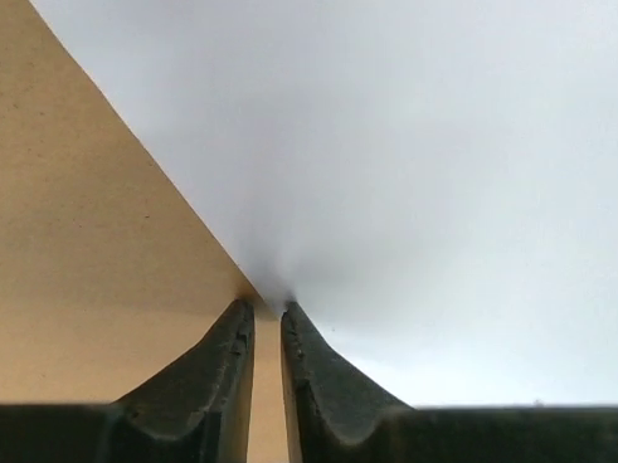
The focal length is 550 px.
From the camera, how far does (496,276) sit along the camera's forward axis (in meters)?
0.139

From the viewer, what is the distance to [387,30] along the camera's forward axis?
90 mm

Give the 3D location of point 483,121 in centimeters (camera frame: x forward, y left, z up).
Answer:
(10.4, -3.2, 2.0)

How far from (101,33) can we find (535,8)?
0.228ft

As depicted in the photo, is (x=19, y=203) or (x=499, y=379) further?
(x=499, y=379)

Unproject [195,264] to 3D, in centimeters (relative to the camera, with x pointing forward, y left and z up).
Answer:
(13.5, 2.9, -0.8)

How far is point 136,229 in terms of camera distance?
4.89 inches

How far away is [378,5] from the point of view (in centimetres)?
8.7

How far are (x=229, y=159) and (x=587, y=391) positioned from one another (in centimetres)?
15.0

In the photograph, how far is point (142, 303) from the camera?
14.9 centimetres

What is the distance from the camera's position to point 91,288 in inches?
5.61

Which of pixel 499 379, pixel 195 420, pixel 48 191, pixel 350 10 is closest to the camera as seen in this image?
pixel 195 420

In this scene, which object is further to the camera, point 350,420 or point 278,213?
point 278,213

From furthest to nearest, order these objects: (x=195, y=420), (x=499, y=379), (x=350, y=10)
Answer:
1. (x=499, y=379)
2. (x=350, y=10)
3. (x=195, y=420)

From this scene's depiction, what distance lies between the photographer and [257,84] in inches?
3.80

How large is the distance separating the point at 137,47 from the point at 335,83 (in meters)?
0.034

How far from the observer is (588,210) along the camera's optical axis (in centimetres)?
12.2

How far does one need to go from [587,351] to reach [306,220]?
0.104 m

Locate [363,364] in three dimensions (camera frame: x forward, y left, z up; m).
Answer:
(0.170, -0.017, -0.041)

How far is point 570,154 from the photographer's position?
0.110m

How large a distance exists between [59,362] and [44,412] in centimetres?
16.3

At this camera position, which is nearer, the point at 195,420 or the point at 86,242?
the point at 195,420

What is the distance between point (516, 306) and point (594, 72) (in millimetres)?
71
